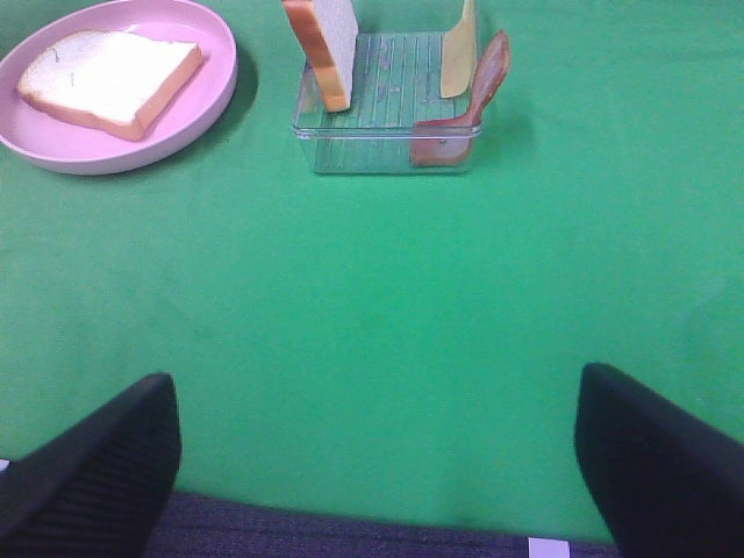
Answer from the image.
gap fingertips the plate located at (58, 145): 44.4 cm
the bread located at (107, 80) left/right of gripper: left
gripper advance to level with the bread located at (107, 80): 39.8 cm
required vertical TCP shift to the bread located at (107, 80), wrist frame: 3.8 cm up
